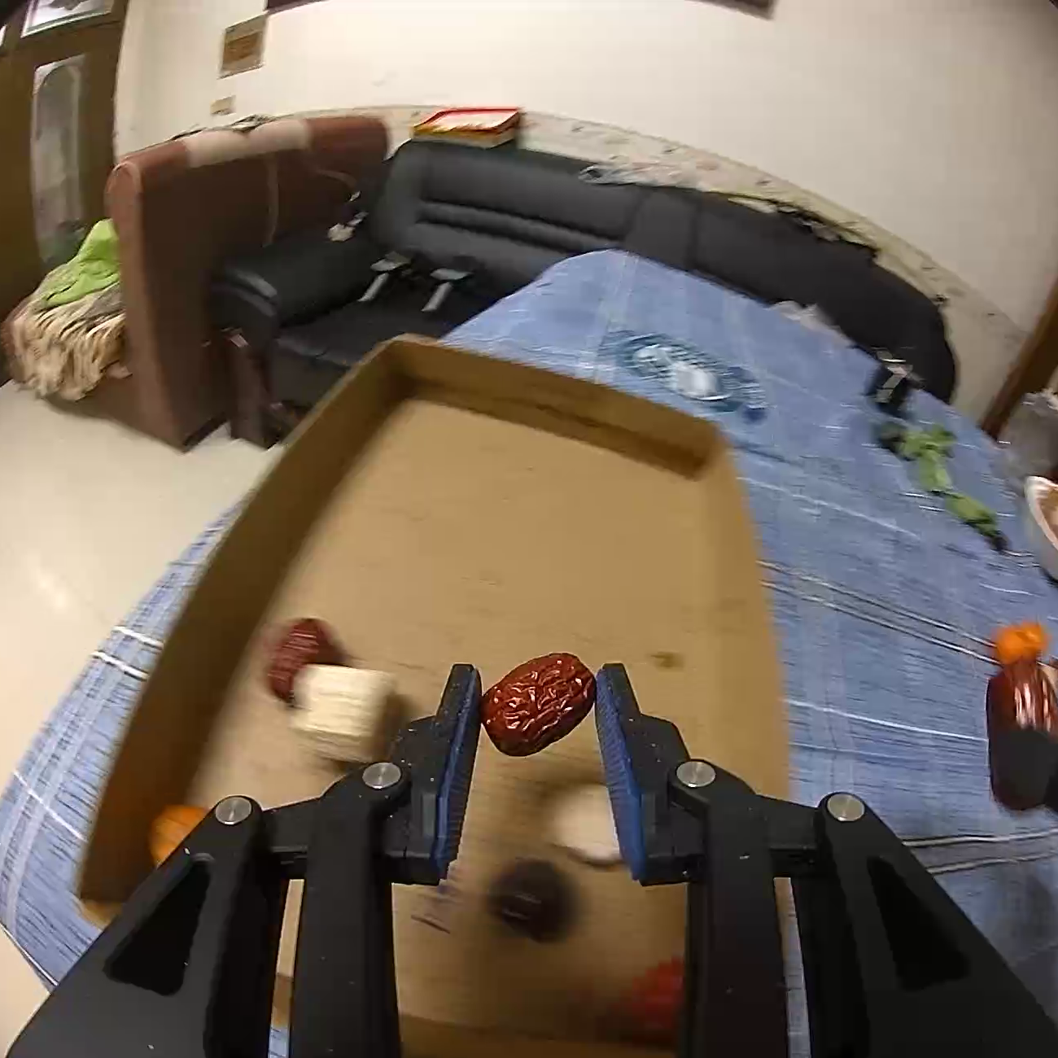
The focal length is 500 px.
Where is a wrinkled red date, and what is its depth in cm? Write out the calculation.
Position in the image: (538, 705)
Edge pixels: (488, 736), (589, 669)
Size in pixels = √((589 − 488)² + (736 − 669)²) = 121 px
True size ≈ 2.9 cm
Depth = focal length × true size / size in pixels = 500 × 2.9 / 121 = 12.0 cm
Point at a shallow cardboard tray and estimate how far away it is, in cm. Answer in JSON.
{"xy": [542, 391], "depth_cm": 27.5}
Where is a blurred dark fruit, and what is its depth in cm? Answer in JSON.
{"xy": [534, 892], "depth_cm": 11.9}
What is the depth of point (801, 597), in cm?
25.3
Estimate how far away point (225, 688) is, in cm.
15.2
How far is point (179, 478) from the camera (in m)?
1.202
